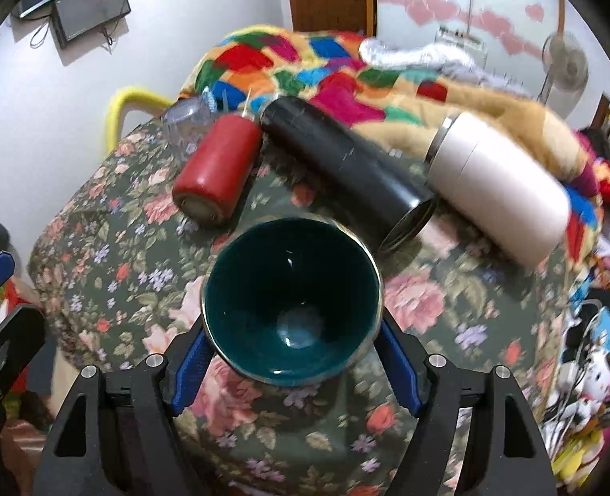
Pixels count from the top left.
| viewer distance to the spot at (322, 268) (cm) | 12.6 |
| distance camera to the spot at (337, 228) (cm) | 10.4 |
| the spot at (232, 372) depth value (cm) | 16.1 |
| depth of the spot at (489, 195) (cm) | 15.4 |
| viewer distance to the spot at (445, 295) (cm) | 17.3 |
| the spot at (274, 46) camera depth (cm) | 59.2 |
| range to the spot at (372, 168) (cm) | 16.2 |
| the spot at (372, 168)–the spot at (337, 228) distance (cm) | 8.3 |
